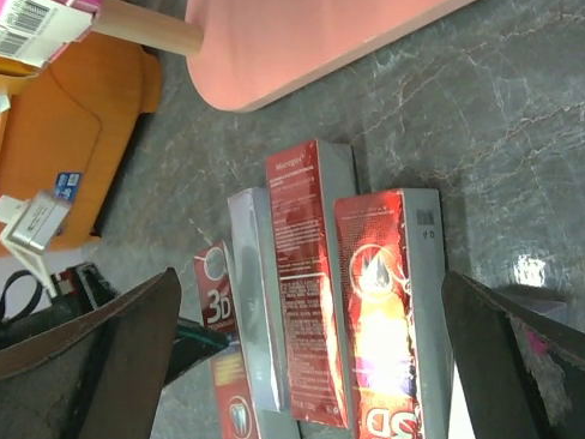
Prompt: hey which is further back, the point at (505, 314) or the point at (311, 358)
Response: the point at (311, 358)

Prompt: If I'm looking through this camera, how far away is the point at (296, 244)? Roughly is fine. Say it as you would aloud.
Response: three hundred thirty-two millimetres

Prompt: How far is the point at (254, 109) from where the picture was taken? Roughly is fine. Say it as you would aloud.
Response: four hundred thirty-four millimetres

Prompt: Distance between the point at (505, 314) and the point at (583, 92) please
Roughly is fine. Say it as you would aloud.
Response: one hundred eighty-six millimetres

